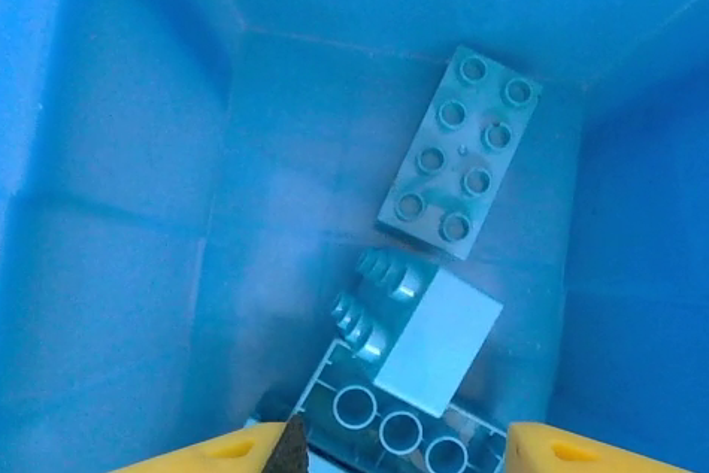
> with the blue tray seen at <218, 51> as reference, is the light blue lego seen at <470, 130> up or down in the image
down
> Quick check: is the blue tray seen at <218, 51> left or right of the hand in the frame?
left
> From the camera's view, compared with the blue tray seen at <218, 51>, is the light blue lego seen at <470, 130> right or left?
right
